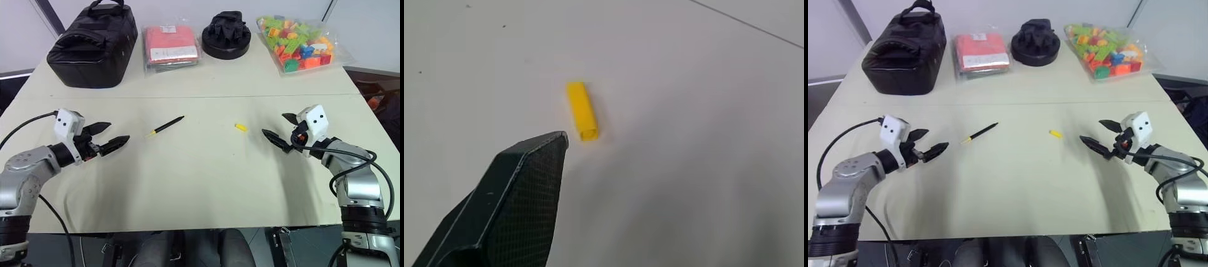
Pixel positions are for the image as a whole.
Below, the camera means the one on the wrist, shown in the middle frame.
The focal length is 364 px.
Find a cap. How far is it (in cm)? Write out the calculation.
Position in the image: (580, 108)
Opposite edges: (572, 114), (594, 107)
Span in the image = sqrt((594 - 572)^2 + (114 - 107)^2) = 23 px
Real span ≈ 1.1 cm
Depth = focal length * real span / span in the image = 364 * 1.1 / 23 = 17.4 cm
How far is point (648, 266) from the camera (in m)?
0.13
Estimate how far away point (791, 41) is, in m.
0.22
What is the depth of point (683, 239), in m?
0.13
